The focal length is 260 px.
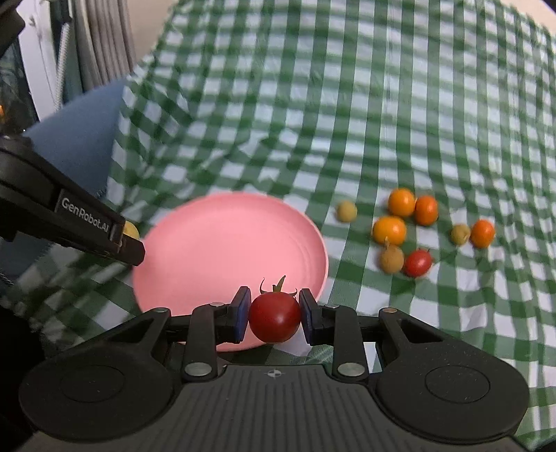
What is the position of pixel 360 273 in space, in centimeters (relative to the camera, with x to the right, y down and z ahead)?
(8.9, 4.2, 26.2)

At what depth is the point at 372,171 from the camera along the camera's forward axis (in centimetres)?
38.6

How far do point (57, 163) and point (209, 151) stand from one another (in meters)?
0.26

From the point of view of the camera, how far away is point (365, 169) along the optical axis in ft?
1.28

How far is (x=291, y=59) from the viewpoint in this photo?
1.457 feet

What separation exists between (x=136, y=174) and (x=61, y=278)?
187 millimetres

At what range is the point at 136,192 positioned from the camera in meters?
0.34

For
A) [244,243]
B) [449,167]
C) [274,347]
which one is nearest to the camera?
[274,347]

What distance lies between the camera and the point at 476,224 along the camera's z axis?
27.2 cm

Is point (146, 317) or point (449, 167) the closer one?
point (146, 317)

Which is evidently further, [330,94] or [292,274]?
[330,94]

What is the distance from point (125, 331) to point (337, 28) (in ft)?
1.92

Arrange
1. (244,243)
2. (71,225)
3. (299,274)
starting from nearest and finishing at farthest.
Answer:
(71,225)
(299,274)
(244,243)

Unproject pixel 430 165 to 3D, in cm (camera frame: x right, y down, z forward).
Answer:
(27.1, -11.9, 38.8)

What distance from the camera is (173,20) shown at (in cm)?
40.7

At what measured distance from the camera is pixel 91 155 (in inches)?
11.20

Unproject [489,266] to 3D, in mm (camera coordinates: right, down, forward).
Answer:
(272, 43, 249)

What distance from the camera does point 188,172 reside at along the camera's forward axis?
391mm

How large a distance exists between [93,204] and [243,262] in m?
0.19

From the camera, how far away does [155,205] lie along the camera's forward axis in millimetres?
331

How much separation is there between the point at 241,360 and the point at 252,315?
0.335 feet
